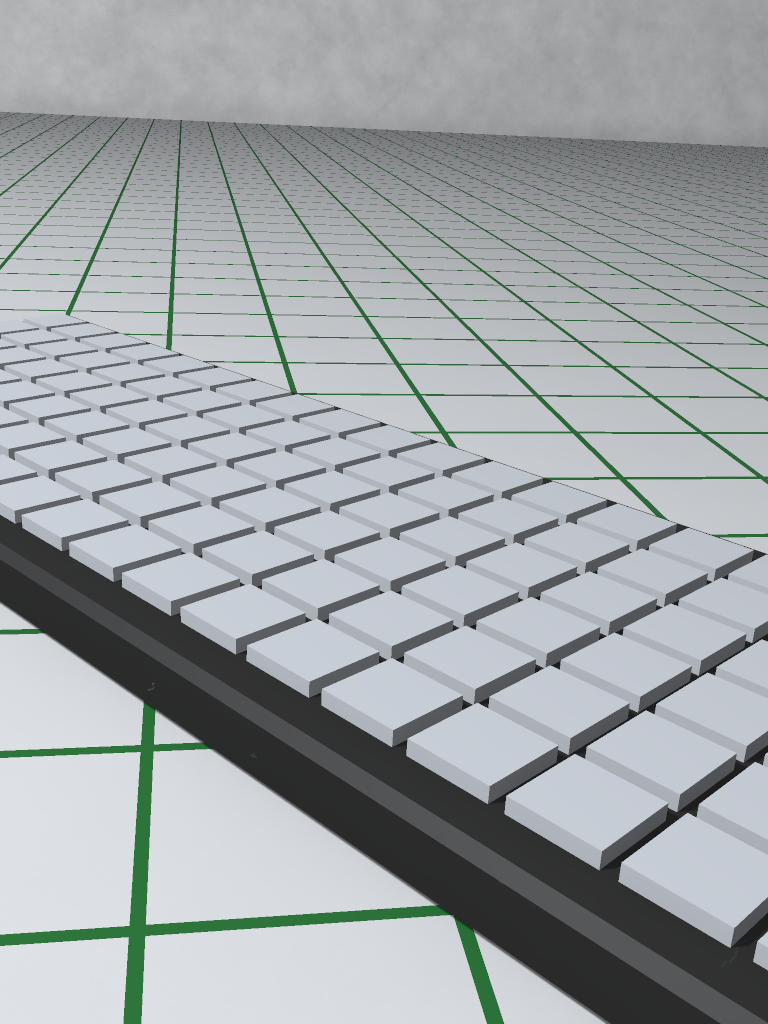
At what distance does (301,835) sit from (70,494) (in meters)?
0.11

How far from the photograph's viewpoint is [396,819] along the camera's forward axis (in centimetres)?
16.3

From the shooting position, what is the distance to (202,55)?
1.93 meters

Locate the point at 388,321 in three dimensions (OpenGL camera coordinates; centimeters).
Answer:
(0.2, 8.7, -53.0)

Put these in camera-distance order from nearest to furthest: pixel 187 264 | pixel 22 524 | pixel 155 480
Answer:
pixel 22 524
pixel 155 480
pixel 187 264

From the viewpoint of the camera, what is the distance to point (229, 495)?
0.868 ft

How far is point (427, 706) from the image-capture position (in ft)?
0.59

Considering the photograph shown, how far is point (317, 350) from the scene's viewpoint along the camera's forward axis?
0.47m

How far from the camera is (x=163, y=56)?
192.5 centimetres

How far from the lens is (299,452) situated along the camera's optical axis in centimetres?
29.5

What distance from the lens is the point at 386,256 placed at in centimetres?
70.6

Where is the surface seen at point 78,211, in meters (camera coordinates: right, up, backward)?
(-0.218, 0.214, -0.823)

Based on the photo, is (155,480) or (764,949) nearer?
(764,949)

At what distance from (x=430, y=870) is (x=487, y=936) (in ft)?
0.04

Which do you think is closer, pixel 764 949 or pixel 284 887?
pixel 764 949

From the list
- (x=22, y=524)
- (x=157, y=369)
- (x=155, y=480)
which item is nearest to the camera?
(x=22, y=524)

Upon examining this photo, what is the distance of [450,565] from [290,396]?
12.0cm

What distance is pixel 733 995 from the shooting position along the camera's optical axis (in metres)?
0.13

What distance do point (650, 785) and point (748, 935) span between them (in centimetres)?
2.9

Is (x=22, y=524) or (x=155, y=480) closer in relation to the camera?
(x=22, y=524)

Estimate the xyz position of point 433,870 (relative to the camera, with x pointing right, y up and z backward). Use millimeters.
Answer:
(7, -50, -160)

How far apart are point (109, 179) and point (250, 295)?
530 mm

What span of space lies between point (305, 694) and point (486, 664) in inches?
1.22
